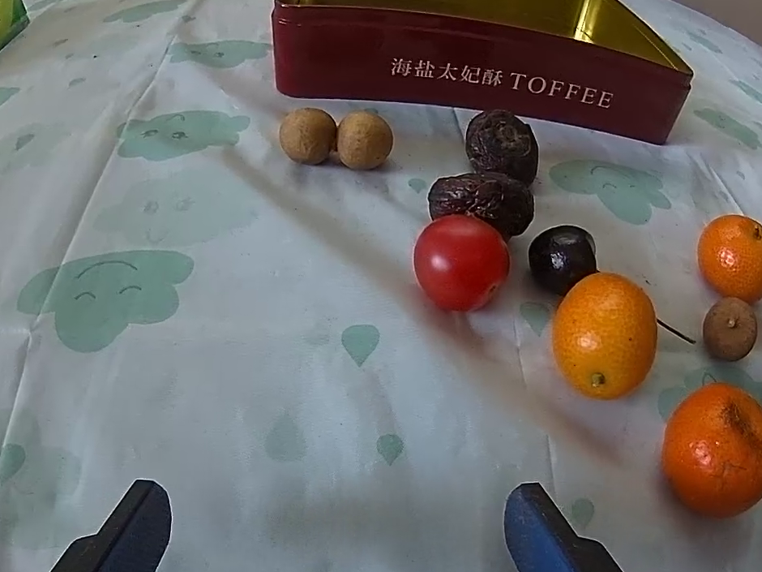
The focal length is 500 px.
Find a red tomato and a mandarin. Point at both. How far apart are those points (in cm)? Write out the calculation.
Red tomato: at (461, 262), depth ≈ 14.7 cm
Mandarin: at (720, 449), depth ≈ 11.0 cm
Difference in the image plane ≈ 9.0 cm
Depth difference = 14.7 − 11.0 = 3.7 cm
Straight-line distance = √(difference in the image plane² + depth difference²) = √(9.0² + 3.7²) = 9.7 cm
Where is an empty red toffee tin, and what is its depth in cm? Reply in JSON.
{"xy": [481, 70], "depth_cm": 21.3}
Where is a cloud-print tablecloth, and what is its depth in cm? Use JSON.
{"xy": [90, 288], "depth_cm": 16.7}
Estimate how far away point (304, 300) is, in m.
0.164
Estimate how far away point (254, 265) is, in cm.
17.3
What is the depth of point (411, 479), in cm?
13.4
